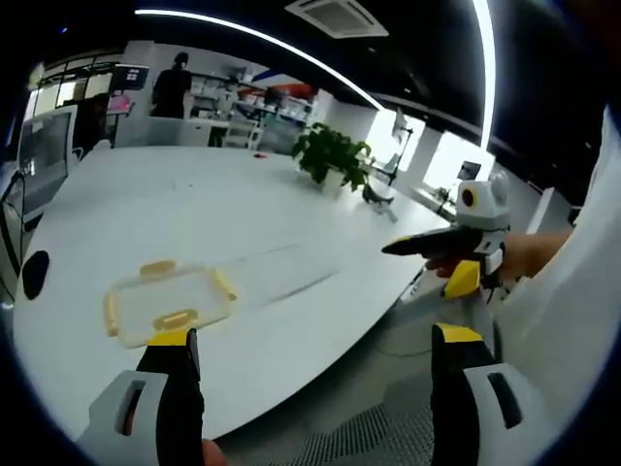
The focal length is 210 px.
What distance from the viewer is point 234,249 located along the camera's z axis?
0.375m

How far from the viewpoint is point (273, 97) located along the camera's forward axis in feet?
11.539

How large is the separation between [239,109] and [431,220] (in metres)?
4.684

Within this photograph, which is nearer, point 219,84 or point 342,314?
point 342,314

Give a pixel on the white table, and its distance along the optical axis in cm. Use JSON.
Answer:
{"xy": [204, 214], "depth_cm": 44.0}

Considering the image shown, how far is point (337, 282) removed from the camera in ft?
1.320

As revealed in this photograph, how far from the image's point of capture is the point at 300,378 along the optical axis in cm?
20.8

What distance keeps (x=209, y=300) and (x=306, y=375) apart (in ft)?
0.555

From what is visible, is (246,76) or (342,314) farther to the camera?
(246,76)

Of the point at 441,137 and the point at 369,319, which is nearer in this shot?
the point at 369,319

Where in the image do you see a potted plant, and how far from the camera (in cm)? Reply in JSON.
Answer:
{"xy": [330, 160], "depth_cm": 81.6}

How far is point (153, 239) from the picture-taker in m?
0.304

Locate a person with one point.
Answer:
(173, 85)

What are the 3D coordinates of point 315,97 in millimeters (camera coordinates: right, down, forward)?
(-5, -4182, 5328)

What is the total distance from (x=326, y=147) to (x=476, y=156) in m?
5.492

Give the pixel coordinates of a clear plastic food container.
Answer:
(167, 303)

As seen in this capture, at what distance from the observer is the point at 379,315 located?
0.353 m

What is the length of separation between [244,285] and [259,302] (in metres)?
0.040

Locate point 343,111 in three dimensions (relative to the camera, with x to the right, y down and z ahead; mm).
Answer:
(919, -4031, 5870)

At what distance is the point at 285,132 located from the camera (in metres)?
3.198

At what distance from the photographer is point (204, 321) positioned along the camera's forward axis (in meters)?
0.226
